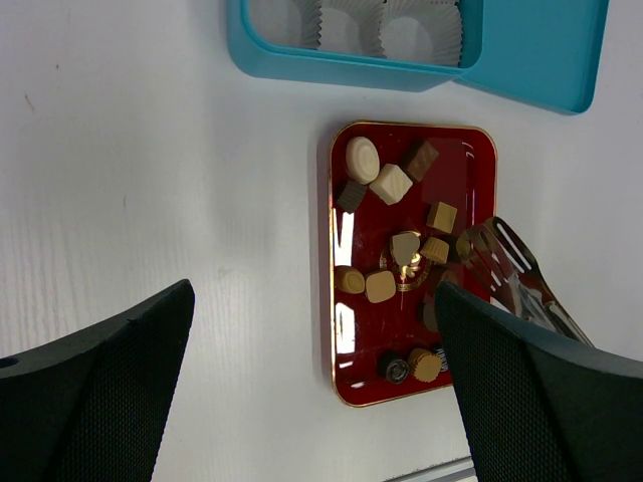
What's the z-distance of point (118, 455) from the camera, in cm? About 9.3cm
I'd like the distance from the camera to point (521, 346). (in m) About 0.088m
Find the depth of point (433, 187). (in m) About 0.358m
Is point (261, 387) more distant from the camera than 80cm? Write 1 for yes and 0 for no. 0
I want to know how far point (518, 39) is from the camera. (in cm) About 37.6cm
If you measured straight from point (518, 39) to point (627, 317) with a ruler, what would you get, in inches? About 14.3in
